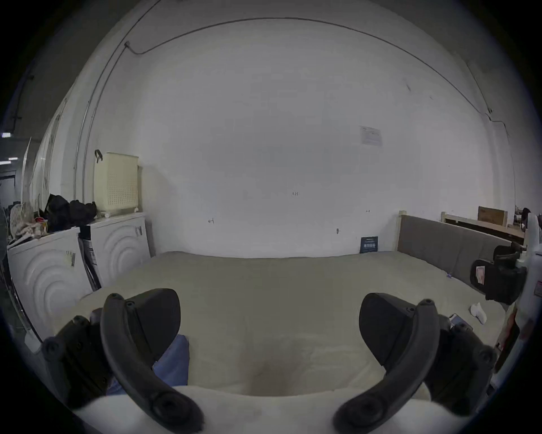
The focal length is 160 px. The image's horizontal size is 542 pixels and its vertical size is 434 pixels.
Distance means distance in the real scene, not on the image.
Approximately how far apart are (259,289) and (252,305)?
126mm

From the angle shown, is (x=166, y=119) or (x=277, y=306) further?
(x=166, y=119)

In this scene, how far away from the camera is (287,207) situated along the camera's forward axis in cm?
116.2

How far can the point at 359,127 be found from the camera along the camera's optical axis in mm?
1064

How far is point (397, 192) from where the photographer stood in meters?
1.125

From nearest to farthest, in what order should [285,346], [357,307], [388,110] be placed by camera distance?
[285,346] < [357,307] < [388,110]

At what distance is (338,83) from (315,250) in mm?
1474

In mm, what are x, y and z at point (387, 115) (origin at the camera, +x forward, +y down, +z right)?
(1030, -953, 1080)

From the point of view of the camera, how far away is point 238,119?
1075 millimetres

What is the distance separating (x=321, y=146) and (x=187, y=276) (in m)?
1.260

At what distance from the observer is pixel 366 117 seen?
104.7 cm

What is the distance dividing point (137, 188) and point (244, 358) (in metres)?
1.493

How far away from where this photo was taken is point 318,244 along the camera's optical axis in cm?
119.3

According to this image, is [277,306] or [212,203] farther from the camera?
[212,203]

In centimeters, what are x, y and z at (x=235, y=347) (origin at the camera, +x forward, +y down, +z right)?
(37.2, 39.2, -10.7)

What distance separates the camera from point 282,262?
3.469 ft

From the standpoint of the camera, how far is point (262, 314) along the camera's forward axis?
0.541 meters
